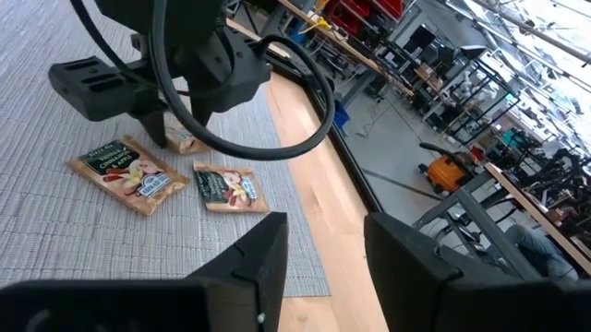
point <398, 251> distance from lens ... 0.08 meters
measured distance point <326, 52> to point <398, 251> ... 4.20 meters
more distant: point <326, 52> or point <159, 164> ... point <326, 52>
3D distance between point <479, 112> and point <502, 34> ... 1.28 meters
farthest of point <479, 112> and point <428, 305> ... point <479, 112>
